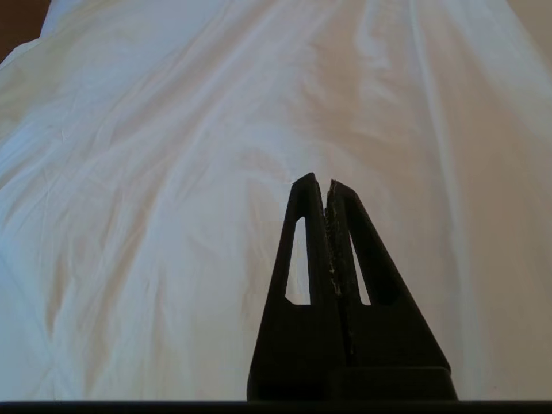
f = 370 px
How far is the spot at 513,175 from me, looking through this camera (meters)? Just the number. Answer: 0.196
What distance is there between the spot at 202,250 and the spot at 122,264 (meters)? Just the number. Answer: 0.098
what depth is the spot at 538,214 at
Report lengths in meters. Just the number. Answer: 0.184
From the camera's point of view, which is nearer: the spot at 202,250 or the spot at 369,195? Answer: spot at 369,195
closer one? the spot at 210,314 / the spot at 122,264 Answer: spot at 210,314
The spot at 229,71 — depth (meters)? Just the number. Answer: 0.412
